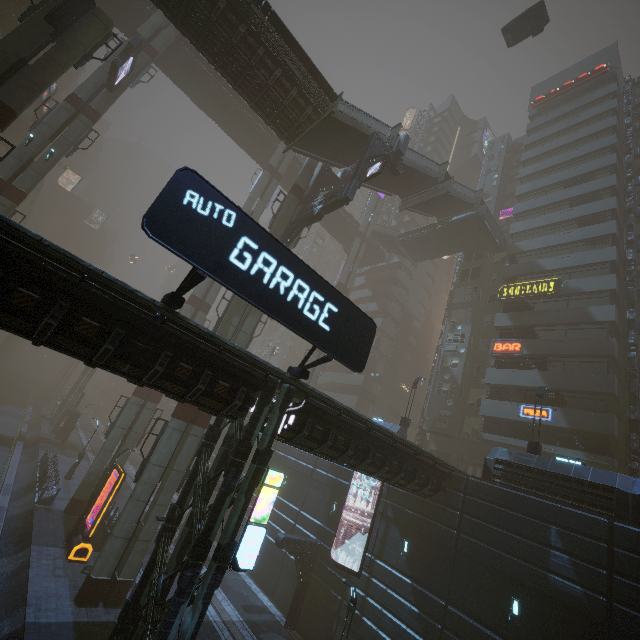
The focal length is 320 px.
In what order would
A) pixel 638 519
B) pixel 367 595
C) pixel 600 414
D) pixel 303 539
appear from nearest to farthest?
pixel 638 519 → pixel 367 595 → pixel 303 539 → pixel 600 414

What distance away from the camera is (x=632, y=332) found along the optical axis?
24.5 meters

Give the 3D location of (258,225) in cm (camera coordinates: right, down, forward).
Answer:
(-166, -256, 866)

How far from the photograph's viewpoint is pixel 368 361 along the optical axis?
4428cm

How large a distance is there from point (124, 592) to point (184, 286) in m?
18.2

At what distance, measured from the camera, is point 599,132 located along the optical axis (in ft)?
115

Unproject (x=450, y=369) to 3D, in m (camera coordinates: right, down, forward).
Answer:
(14.04, 5.33, 34.44)

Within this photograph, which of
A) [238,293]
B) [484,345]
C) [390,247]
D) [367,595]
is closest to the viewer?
[238,293]

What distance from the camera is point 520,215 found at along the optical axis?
36.9 meters

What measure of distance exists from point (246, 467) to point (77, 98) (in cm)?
3527

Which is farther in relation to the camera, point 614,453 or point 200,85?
point 200,85

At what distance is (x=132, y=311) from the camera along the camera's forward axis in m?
8.48

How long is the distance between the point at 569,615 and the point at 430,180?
30.5m

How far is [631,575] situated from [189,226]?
19.8m

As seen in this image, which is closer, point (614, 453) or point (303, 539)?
point (303, 539)

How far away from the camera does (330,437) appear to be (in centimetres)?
1280

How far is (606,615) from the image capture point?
40.2ft

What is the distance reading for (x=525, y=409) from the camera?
26.1 m

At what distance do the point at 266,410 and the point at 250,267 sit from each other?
5.62m

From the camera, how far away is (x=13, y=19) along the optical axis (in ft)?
119

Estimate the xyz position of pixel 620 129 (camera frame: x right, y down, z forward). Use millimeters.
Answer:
(34334, -21766, 36562)

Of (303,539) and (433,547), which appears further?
(303,539)

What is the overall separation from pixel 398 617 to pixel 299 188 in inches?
1107
